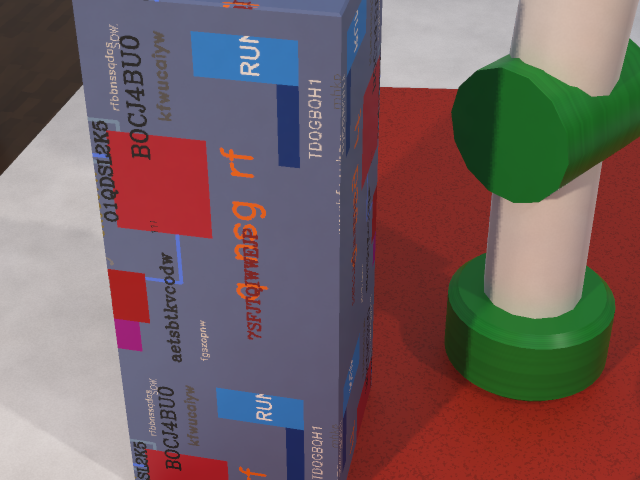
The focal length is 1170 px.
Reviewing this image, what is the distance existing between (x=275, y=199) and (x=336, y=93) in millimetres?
43

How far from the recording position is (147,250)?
38.0cm

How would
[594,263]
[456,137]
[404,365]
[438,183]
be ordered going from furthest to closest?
[438,183], [594,263], [404,365], [456,137]

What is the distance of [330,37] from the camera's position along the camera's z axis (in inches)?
12.75

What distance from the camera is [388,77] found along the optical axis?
2.385ft

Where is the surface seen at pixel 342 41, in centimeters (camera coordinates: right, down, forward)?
(0.6, -5.5, 32.6)

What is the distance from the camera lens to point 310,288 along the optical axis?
1.230 ft

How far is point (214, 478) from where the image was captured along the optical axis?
0.435 meters

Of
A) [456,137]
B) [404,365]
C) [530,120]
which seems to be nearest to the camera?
[530,120]

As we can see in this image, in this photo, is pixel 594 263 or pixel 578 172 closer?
pixel 578 172

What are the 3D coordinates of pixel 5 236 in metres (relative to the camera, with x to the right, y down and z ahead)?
(-0.157, -0.002, 0.585)

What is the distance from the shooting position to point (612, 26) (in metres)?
0.397

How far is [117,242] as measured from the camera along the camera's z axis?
38.1 centimetres

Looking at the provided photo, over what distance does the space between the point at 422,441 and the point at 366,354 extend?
0.134 ft

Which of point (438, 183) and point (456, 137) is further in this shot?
point (438, 183)

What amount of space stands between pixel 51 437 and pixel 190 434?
2.97 inches

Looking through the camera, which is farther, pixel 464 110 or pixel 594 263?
pixel 594 263

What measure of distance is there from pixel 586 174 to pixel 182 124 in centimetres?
16.4

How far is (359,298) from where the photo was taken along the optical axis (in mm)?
421

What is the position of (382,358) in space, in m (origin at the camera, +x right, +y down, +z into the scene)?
(0.027, 0.051, 0.503)

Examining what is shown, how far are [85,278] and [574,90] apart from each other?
10.16 inches

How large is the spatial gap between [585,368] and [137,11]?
0.242 m

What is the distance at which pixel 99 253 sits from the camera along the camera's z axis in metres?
0.573
